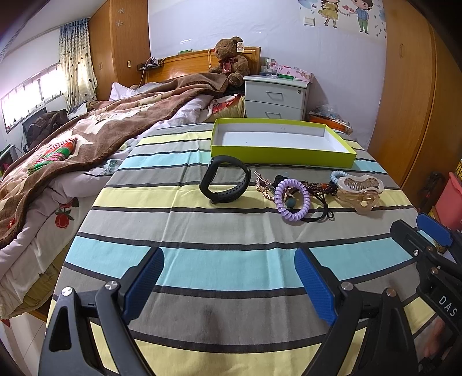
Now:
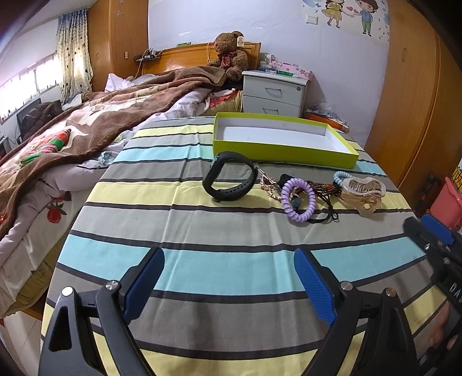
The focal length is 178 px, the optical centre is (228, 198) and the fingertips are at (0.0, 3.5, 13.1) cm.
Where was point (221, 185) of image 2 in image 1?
[217, 188]
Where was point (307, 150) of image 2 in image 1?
[305, 151]
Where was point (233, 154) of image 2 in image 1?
[227, 157]
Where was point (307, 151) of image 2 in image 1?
[305, 152]
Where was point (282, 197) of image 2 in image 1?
[275, 197]
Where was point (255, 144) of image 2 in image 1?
[254, 147]
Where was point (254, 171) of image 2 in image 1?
[247, 173]
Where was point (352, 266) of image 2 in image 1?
[347, 264]
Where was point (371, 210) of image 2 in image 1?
[369, 208]
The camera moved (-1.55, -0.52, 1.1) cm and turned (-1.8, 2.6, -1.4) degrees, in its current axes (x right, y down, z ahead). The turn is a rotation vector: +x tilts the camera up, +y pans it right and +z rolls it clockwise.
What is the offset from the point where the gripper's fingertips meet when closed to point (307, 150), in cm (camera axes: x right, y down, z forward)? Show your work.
Same point in image 1: (305, 151)
Lens distortion: too large to triangulate
Depth by eye: about 26.6 cm
Right of the camera: about 13.1 cm
Down from the camera: about -8.0 cm
Offset = (right, down, depth) - fingertips = (13.1, -8.0, 26.6) - (0.0, 3.5, 13.1) = (13.1, -11.5, 13.5) cm
Would closing now pinch that exact spot? no
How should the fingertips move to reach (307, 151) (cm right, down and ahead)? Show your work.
Same point in image 1: (305, 152)
Lens distortion: too large to triangulate
Depth by eye: about 26.7 cm
Right of the camera: about 13.2 cm
Down from the camera: about -7.9 cm
Offset = (right, down, depth) - fingertips = (13.2, -7.9, 26.7) - (0.0, 3.5, 13.1) = (13.2, -11.4, 13.6) cm
Would closing now pinch that exact spot? no
